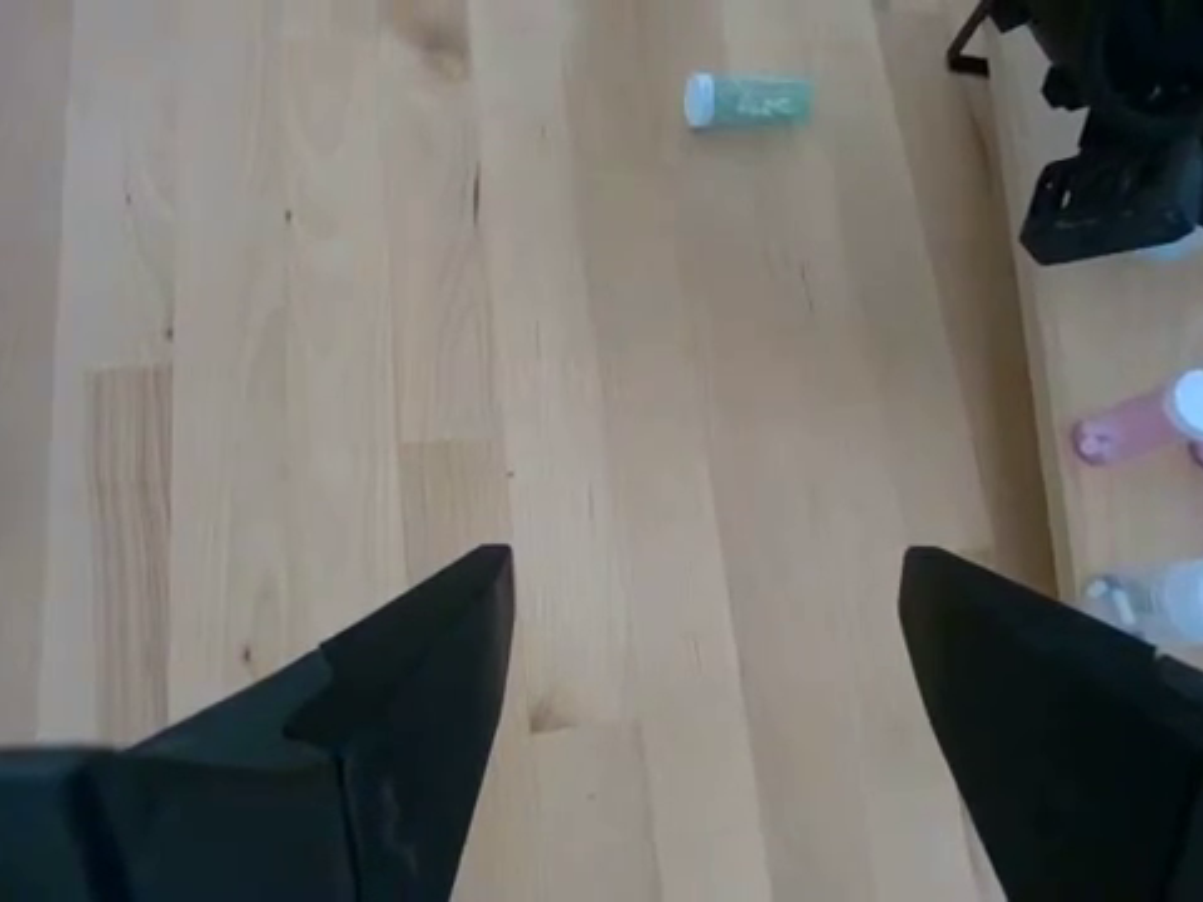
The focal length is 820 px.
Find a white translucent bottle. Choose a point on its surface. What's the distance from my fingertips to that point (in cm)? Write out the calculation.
Where the fingertips would meet: at (716, 586), depth ≈ 10.9 cm
White translucent bottle: at (1189, 602), depth ≈ 30.4 cm
Ahead = object depth - fingertip depth = 30.4 - 10.9 = 19.5 cm
Right of the fingertips ≈ 19.7 cm
Down from the fingertips ≈ 4.0 cm
Straight-line distance = √(ahead² + right² + down²) = √(19.5² + 19.7² + 4.0²) = 28.0 cm
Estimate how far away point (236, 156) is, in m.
0.385
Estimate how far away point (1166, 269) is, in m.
0.410
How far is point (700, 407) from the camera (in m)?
0.395
